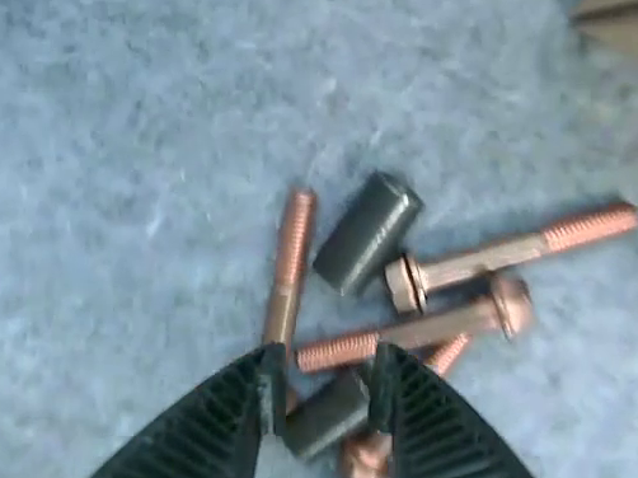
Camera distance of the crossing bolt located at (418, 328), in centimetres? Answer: 17
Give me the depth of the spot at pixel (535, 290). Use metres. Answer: 0.17
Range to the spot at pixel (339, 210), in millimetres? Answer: 171
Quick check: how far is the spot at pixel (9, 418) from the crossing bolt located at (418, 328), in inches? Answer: 6
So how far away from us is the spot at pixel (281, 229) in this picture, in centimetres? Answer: 17
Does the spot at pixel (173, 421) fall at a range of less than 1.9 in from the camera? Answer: No
